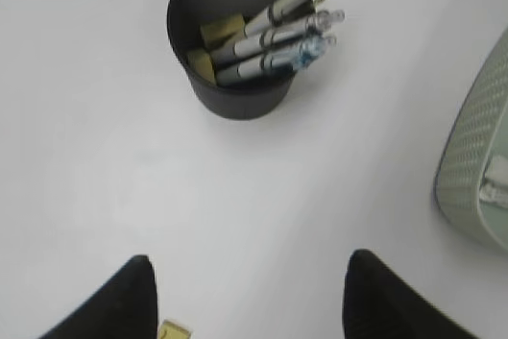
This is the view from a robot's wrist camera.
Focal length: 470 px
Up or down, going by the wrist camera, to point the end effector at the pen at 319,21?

up

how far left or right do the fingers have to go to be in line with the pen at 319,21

right 3.7cm

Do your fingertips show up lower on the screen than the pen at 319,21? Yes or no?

yes

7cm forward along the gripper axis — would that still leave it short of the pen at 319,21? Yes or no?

yes

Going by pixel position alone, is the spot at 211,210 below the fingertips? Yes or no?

no

